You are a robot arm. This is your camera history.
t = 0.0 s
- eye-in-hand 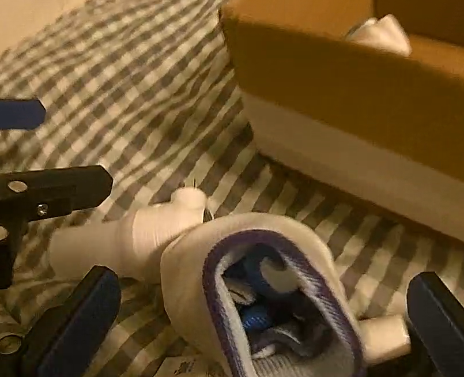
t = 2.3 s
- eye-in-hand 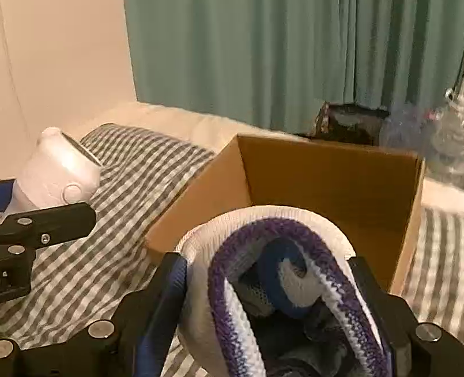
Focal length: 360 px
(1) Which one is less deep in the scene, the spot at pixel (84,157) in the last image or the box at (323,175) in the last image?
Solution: the spot at pixel (84,157) in the last image
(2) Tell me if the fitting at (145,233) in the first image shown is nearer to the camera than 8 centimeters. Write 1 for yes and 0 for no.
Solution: 0
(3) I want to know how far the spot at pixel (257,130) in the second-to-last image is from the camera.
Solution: ~18.4 centimeters
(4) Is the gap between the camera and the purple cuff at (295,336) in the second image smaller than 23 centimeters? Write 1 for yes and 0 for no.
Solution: 1
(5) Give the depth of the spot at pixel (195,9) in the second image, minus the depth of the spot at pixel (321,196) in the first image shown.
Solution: 89.0 centimeters
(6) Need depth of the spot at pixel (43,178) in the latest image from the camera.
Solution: ~16.5 centimeters
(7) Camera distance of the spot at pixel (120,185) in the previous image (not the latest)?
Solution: ~22.8 centimeters
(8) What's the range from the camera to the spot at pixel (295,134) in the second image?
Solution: ~190.5 centimeters
